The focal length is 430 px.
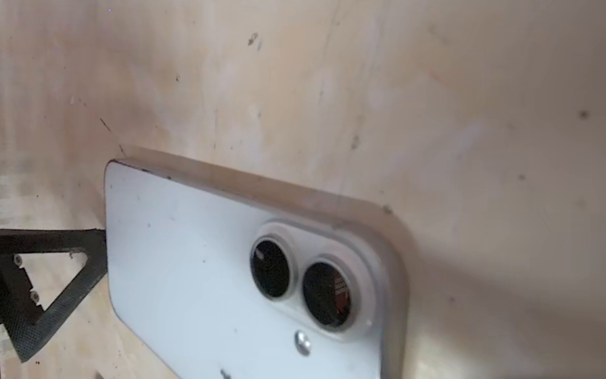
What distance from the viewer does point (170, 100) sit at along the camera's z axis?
15.3 centimetres

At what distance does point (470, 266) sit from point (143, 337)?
0.139 metres

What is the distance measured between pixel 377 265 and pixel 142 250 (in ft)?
0.350

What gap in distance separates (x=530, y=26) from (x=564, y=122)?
1.5 centimetres

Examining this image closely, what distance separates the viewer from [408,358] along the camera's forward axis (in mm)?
98

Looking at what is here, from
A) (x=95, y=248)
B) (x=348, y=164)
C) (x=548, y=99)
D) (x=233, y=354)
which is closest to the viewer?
(x=548, y=99)

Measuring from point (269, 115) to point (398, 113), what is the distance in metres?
0.038

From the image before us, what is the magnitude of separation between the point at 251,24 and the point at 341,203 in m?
0.054

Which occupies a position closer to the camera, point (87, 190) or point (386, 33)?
point (386, 33)

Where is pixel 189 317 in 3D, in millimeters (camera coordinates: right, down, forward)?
(-40, 42, 145)

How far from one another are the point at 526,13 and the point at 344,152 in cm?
4.1

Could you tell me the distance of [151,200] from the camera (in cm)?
15.7

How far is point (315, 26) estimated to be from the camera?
10.6 centimetres

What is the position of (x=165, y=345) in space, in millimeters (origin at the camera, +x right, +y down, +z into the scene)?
(-54, 56, 161)

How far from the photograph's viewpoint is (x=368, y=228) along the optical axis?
0.101 metres

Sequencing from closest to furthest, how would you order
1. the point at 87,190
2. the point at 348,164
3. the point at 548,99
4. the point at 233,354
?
the point at 548,99 → the point at 348,164 → the point at 233,354 → the point at 87,190

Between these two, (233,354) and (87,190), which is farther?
(87,190)

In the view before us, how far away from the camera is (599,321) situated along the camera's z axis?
0.246ft

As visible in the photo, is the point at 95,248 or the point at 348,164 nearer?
the point at 348,164

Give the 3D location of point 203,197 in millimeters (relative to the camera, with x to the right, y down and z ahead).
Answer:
(-32, 2, 134)

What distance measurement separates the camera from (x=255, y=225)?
0.386ft

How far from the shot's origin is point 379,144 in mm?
97

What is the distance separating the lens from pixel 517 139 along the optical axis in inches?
3.15
